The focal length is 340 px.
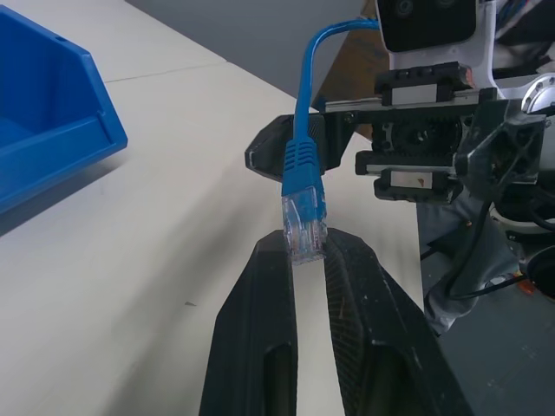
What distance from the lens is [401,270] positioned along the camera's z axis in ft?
1.088

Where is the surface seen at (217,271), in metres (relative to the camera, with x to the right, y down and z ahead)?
(-0.041, 0.042, 0.228)

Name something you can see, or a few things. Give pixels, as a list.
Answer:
- blue cable (305, 113)

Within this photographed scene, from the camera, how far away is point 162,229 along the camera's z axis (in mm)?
234

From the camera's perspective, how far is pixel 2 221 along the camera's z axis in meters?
0.186

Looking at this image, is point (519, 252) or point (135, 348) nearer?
point (135, 348)

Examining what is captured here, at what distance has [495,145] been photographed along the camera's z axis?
0.119 meters

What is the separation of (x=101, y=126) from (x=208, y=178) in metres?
0.100

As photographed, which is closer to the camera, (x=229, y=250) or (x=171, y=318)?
(x=171, y=318)

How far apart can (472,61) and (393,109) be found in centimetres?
4.1

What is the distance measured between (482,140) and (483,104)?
0.080 ft

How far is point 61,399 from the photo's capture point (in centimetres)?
14.0

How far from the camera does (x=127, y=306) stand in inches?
7.17

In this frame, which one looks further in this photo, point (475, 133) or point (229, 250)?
point (229, 250)

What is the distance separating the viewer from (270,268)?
77 mm

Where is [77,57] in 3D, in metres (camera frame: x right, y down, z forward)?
(-0.129, -0.098, 0.216)

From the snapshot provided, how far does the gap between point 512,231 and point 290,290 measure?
29.3 cm

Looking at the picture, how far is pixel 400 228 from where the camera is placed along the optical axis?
15.73 inches
